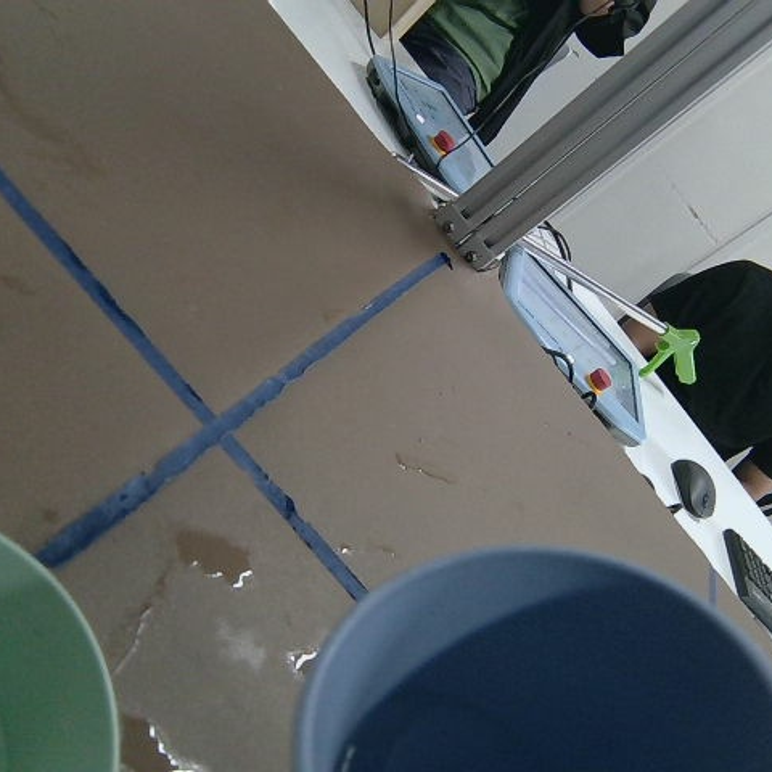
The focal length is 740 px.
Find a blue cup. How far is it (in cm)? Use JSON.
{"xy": [579, 623], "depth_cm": 17.2}
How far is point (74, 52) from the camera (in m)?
0.400
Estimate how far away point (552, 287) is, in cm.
108.7
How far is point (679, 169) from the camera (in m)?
2.397
